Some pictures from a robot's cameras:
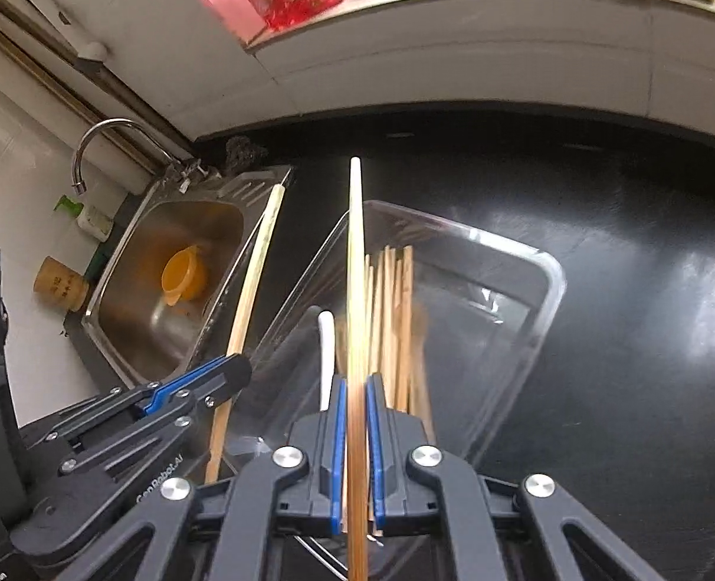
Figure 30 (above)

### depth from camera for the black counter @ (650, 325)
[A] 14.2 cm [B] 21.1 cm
[B] 21.1 cm

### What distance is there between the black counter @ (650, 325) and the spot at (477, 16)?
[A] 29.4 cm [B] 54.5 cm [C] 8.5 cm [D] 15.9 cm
[A] 29.4 cm

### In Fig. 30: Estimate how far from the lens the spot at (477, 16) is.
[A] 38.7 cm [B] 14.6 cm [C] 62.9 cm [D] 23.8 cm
[D] 23.8 cm

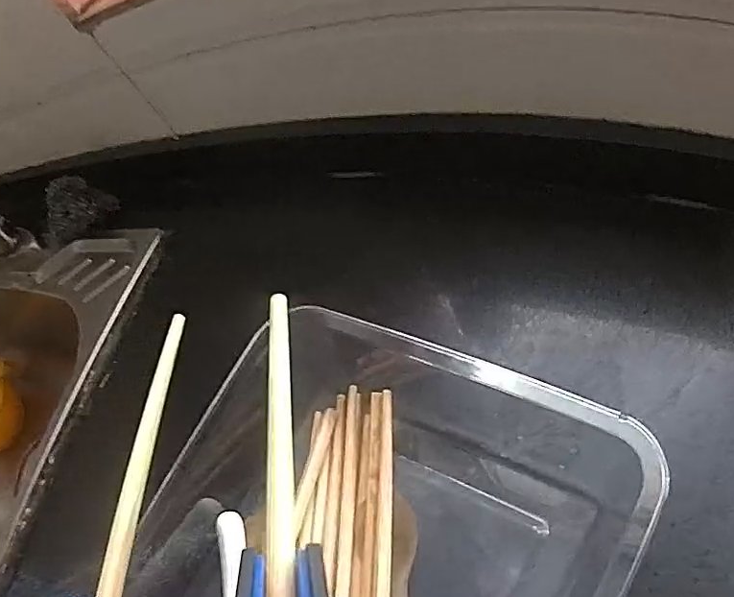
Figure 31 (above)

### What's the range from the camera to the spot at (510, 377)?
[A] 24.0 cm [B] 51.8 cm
[A] 24.0 cm

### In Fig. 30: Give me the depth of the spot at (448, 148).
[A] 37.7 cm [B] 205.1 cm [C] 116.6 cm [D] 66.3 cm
[A] 37.7 cm

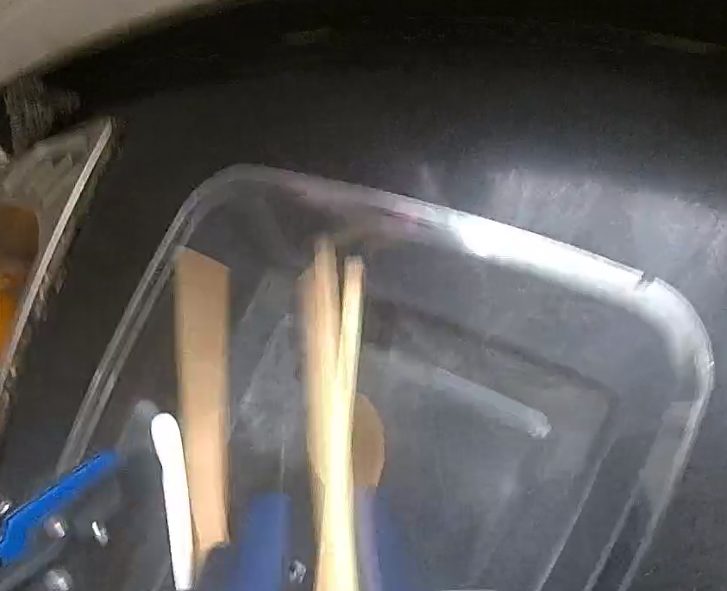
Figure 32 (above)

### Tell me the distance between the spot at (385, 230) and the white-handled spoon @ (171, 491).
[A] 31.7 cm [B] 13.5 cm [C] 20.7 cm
[B] 13.5 cm

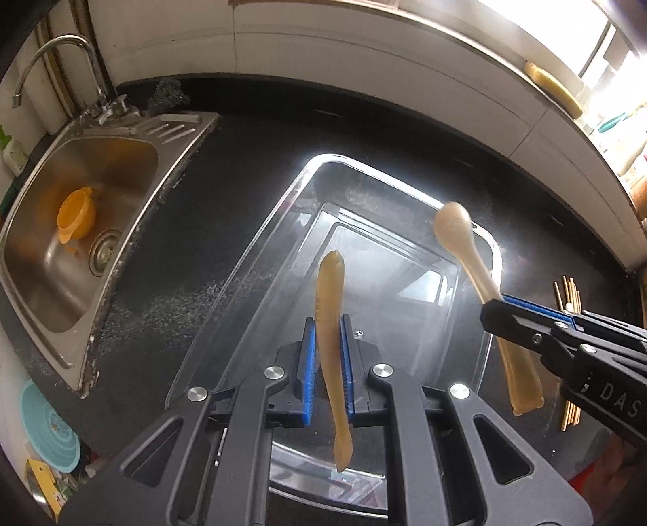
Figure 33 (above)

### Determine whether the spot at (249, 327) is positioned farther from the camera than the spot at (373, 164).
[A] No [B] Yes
[A] No

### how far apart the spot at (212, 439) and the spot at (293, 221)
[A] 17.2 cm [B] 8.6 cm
[A] 17.2 cm

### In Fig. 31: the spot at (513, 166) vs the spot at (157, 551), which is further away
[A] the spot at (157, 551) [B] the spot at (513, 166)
[B] the spot at (513, 166)

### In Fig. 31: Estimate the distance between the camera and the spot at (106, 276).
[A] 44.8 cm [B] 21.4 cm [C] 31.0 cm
[A] 44.8 cm

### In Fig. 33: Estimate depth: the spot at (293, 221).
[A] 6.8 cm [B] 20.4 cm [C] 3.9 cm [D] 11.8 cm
[B] 20.4 cm

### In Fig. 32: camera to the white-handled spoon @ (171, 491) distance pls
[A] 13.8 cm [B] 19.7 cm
[B] 19.7 cm

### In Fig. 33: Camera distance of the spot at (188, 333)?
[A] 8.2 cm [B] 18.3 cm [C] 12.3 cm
[B] 18.3 cm

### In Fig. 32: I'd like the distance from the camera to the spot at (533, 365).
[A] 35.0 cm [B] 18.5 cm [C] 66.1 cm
[B] 18.5 cm

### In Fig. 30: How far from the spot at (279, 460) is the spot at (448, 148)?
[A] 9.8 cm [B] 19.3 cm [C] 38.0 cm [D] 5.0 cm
[C] 38.0 cm

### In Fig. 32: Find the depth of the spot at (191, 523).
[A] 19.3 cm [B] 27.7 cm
[A] 19.3 cm

